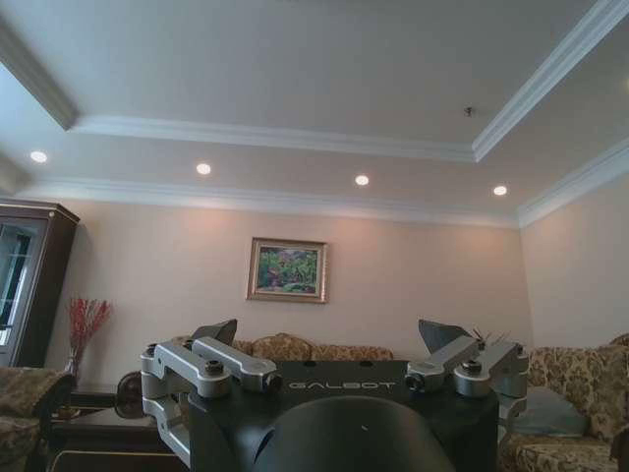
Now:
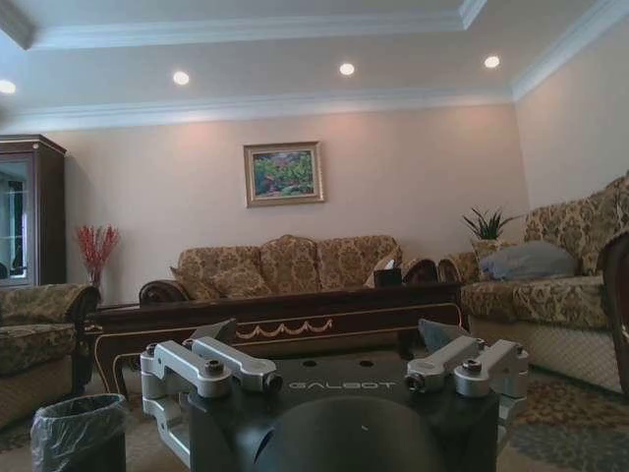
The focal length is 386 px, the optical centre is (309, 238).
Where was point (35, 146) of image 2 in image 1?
[51, 213]
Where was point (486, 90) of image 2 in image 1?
[493, 214]
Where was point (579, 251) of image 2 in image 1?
[587, 407]
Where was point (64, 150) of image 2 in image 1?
[77, 219]
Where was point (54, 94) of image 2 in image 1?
[82, 167]
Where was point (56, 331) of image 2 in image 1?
[17, 431]
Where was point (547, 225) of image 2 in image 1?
[553, 369]
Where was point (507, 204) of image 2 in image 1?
[511, 331]
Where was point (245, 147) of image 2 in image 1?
[253, 239]
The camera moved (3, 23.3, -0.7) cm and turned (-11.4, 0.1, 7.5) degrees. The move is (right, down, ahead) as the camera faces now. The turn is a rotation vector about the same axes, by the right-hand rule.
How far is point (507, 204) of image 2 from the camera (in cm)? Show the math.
In image 1: (511, 331)
Lens distortion: small
Corrected for the turn = (511, 331) rotated by (11.4, -0.1, -7.5) degrees = (511, 226)
Disparity in y = 226 - 204 = 22 px
Pixels from centre = 226 - 238 = -12 px
Depth = (focal length * move down - pixels from centre * move ahead) / disparity = (386 * 23.3 - (-12) * (-0.7)) / 22 = (8993.8 - 8.4) / 22 = 8985.4 / 22 = 408.4 cm
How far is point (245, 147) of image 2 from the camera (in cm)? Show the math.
In image 1: (253, 239)
Lens distortion: small
Corrected for the turn = (253, 239) rotated by (11.4, -0.1, -7.5) degrees = (247, 169)
Disparity in y = 169 - 147 = 22 px
Pixels from centre = 169 - 238 = -69 px
Depth = (focal length * move down - pixels from centre * move ahead) / disparity = (386 * 23.3 - (-69) * (-0.7)) / 22 = (8993.8 - 48.3) / 22 = 8945.5 / 22 = 406.6 cm
